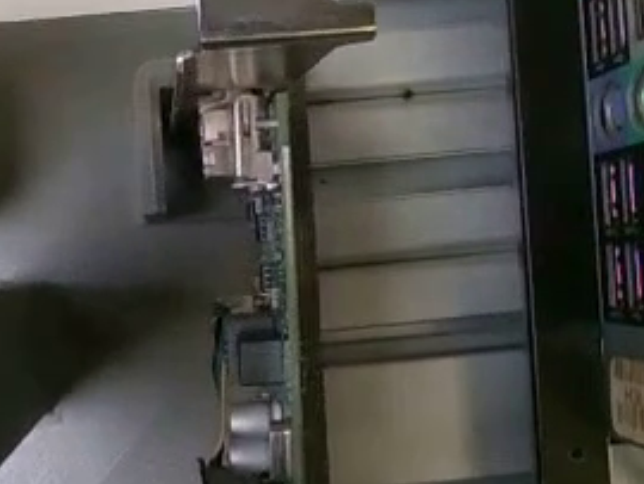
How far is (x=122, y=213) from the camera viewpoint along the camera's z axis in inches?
8.45

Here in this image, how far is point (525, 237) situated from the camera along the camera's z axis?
21.8 centimetres

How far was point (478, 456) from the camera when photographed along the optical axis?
0.232 meters

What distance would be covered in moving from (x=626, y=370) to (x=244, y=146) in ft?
0.349

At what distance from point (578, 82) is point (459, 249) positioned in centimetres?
4.6

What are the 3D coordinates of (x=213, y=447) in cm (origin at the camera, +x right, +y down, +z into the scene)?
(-2.5, 4.8, 21.6)

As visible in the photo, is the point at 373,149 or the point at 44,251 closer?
the point at 44,251

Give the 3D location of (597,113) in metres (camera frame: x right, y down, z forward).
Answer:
(0.059, -0.028, 0.215)

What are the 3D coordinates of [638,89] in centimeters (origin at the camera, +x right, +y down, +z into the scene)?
(6.2, -3.0, 20.0)

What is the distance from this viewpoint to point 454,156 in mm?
234

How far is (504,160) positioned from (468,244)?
22 millimetres

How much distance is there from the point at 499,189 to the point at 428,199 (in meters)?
0.017

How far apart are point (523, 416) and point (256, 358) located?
4.14 inches

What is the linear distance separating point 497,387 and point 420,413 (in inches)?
0.77

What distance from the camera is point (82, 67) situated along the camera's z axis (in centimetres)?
21.6

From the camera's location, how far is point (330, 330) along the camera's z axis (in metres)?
0.229

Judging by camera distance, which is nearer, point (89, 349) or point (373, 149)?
point (89, 349)

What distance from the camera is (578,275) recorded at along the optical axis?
21.8cm

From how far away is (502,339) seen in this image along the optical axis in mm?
234

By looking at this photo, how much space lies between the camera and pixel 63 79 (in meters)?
0.215
